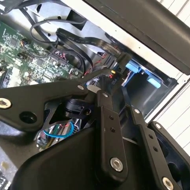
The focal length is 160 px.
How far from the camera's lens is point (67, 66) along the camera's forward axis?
32.1cm

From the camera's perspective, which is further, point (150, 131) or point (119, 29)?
point (119, 29)

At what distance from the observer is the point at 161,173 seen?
0.223 feet

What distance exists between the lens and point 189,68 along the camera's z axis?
0.504 feet

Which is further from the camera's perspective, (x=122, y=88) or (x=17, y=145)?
(x=122, y=88)

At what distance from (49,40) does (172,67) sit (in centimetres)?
24.0

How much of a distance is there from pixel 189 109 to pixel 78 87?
1.095 feet

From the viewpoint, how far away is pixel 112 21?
0.145m

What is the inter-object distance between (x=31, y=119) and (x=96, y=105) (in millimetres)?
47

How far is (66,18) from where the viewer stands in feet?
0.697

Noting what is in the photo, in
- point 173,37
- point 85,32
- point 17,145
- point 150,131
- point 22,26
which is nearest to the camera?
point 17,145

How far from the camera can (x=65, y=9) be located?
0.680 feet

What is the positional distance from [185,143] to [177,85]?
303 millimetres

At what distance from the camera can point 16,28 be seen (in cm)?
31.3

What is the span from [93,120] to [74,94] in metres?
0.022

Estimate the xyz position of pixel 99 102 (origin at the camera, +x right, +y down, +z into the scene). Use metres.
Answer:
(0.003, 0.005, 0.112)

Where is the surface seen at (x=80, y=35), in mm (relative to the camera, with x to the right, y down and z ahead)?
(-21, -83, 220)

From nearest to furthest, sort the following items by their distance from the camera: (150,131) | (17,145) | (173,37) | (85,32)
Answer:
1. (17,145)
2. (150,131)
3. (173,37)
4. (85,32)

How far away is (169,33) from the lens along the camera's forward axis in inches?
5.65

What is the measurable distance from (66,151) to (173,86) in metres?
0.147

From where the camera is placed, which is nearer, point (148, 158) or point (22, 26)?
point (148, 158)

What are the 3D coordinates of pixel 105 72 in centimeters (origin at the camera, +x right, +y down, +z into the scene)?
(1.1, -2.3, 16.2)

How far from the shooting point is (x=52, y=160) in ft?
0.208
